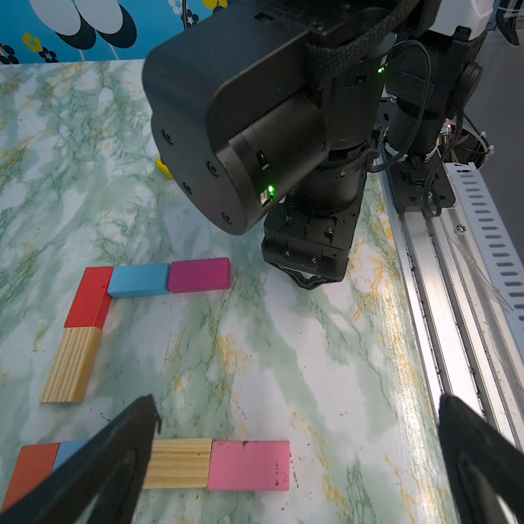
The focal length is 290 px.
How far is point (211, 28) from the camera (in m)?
0.109
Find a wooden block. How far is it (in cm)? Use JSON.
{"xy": [65, 386], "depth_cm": 25.2}
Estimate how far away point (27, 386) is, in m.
0.266
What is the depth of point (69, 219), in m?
0.360
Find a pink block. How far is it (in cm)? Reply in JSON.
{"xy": [249, 466], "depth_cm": 22.0}
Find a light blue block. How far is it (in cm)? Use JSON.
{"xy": [135, 280], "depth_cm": 30.1}
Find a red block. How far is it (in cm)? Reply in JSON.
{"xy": [91, 302], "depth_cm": 28.9}
